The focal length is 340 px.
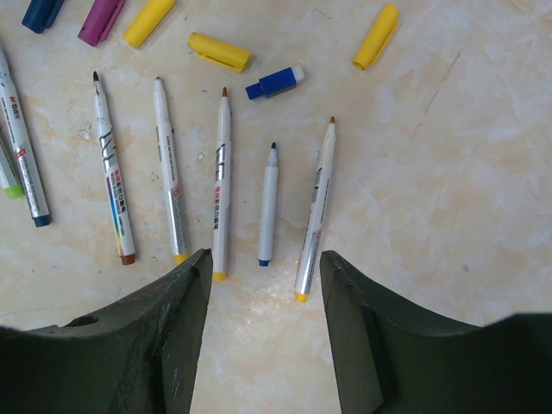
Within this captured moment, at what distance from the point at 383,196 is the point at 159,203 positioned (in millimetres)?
162

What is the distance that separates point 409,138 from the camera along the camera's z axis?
0.782ft

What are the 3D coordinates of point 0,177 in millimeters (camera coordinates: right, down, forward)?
(-195, -23, 236)

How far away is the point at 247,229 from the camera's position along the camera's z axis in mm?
247

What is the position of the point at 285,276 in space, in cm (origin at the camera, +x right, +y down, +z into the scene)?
(0.7, 4.9, 25.1)

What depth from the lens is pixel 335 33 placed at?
0.23 meters

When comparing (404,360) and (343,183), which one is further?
(343,183)

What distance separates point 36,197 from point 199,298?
7.37 inches

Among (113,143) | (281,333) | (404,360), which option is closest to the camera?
(404,360)

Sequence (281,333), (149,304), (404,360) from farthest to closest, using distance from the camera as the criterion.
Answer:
1. (281,333)
2. (149,304)
3. (404,360)

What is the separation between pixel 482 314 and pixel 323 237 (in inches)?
5.40

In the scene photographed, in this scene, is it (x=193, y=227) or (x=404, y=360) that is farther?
(x=193, y=227)

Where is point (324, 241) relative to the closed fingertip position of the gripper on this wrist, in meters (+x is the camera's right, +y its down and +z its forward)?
(0.039, 0.003, 0.099)

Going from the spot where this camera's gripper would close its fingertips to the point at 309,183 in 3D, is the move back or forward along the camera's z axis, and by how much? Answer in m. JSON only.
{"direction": "forward", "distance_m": 0.093}

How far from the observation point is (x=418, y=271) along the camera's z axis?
25.1 centimetres

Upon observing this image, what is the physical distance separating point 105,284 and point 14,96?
0.477 feet

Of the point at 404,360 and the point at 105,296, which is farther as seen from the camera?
the point at 105,296

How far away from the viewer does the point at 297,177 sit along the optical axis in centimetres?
24.2

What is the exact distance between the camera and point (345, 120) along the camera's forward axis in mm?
237

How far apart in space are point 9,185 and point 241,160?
0.541 feet

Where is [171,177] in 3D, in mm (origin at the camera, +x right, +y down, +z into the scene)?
(-72, -22, 233)

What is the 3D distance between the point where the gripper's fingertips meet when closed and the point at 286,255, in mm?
102

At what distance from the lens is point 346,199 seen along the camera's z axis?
244 millimetres

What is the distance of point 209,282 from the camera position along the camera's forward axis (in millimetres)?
144

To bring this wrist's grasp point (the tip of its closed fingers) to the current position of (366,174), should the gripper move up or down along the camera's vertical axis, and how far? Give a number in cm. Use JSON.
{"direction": "up", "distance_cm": 4.5}

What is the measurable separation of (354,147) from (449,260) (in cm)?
11.1

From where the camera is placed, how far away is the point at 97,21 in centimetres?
22.0
